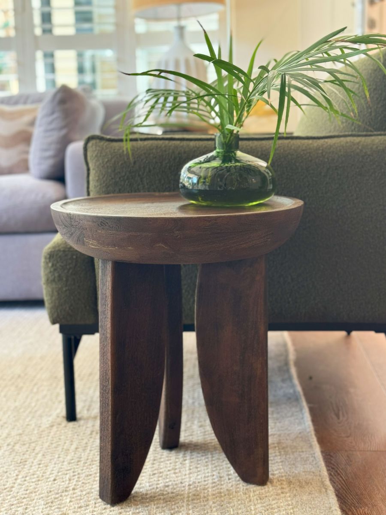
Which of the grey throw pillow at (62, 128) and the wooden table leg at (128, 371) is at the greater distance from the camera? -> the grey throw pillow
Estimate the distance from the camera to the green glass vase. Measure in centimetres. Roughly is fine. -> 168 centimeters
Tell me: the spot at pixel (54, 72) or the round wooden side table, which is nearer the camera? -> the round wooden side table
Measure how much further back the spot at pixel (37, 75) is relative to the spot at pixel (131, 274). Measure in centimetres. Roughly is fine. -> 320 centimeters
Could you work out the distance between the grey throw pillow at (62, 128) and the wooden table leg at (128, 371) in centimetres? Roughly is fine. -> 189 centimeters
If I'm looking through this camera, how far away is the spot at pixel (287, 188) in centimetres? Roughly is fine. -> 190 centimeters
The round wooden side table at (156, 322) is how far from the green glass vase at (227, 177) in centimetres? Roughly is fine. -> 31 centimeters
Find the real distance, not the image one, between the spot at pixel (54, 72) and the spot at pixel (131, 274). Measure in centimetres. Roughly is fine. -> 341 centimeters
